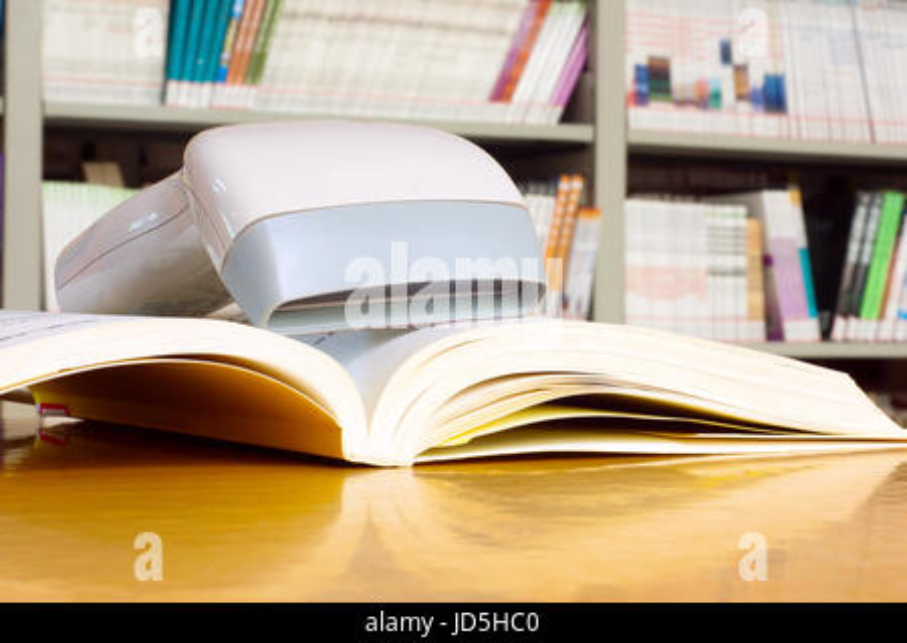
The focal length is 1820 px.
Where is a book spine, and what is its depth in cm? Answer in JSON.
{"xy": [805, 265], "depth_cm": 322.3}
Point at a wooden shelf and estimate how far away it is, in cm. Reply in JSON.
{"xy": [258, 115], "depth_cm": 285.1}
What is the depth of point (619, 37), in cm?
304.5
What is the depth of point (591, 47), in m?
3.06
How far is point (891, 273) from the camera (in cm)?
327.3
